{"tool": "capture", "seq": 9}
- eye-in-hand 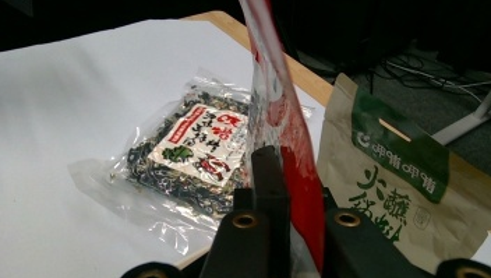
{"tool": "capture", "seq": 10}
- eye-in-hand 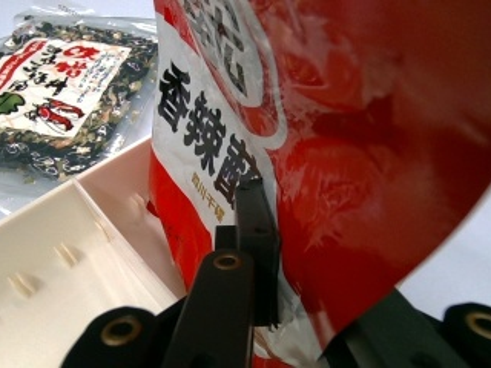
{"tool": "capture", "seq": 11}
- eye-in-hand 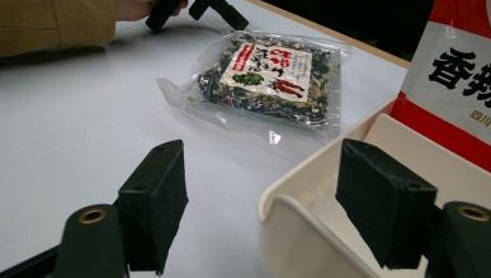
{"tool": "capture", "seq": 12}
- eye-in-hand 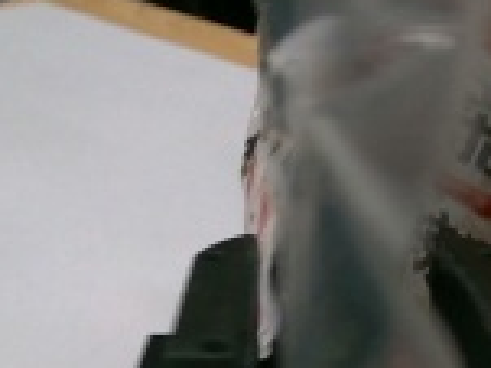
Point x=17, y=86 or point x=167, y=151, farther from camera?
Point x=17, y=86, it's more distant.
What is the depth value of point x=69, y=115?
Looks like 522 mm.
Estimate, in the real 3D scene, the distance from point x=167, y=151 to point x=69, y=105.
approx 105 mm
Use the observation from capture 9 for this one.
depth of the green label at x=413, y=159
Approximately 174 mm.
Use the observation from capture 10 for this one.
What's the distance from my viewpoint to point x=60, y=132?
That's 240 mm.
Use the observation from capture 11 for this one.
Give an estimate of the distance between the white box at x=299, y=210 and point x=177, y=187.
Just about 54 mm.
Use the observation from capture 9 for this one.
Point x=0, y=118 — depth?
Depth: 424 mm.
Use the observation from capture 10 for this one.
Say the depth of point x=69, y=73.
Roughly 278 mm.
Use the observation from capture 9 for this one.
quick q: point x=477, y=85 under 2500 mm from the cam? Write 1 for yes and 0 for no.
1
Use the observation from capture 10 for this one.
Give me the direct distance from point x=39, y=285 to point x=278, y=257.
Approximately 160 mm.
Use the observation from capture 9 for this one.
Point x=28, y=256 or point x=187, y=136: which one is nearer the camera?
The nearer one is point x=28, y=256.
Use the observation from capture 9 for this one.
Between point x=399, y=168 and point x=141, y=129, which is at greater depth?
My answer is point x=141, y=129.
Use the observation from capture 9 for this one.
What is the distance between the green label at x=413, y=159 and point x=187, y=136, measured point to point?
My estimate is 269 mm.
